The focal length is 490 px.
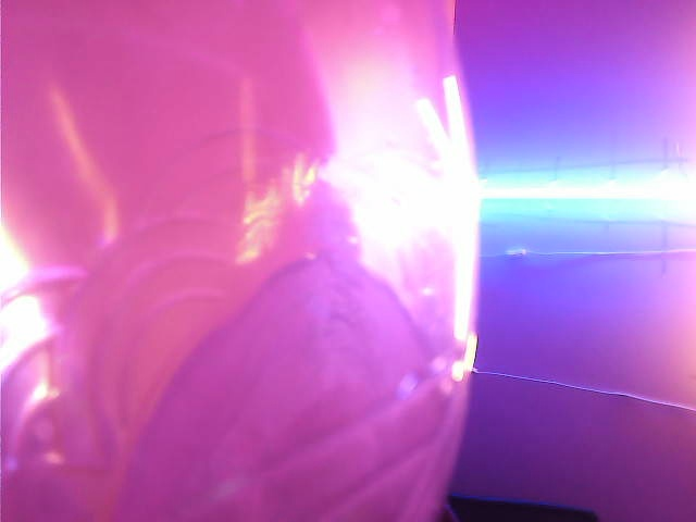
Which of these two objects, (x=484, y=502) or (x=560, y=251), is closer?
(x=484, y=502)

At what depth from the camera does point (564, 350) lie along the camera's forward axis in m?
1.615

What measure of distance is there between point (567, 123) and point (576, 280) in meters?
0.519

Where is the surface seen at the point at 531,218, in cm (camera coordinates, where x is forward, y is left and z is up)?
(167.8, -59.9, 14.0)

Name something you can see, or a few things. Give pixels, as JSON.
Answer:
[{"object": "bottle", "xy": [239, 273]}]

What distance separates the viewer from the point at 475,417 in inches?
67.64

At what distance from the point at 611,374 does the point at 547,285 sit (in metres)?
0.332

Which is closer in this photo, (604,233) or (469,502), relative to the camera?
(469,502)

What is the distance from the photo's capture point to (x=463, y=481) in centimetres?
172.4

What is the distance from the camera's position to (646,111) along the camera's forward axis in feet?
5.095

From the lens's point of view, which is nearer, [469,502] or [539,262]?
[469,502]

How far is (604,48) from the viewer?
5.283ft

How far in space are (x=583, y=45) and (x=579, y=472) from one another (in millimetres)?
1385

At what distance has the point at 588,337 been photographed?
1589 millimetres

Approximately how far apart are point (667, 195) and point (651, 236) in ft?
0.433

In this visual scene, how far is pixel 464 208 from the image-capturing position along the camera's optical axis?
1733 millimetres

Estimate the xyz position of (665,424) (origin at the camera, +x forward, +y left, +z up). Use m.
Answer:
(1.490, -0.934, -0.497)

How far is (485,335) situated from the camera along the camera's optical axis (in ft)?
5.644
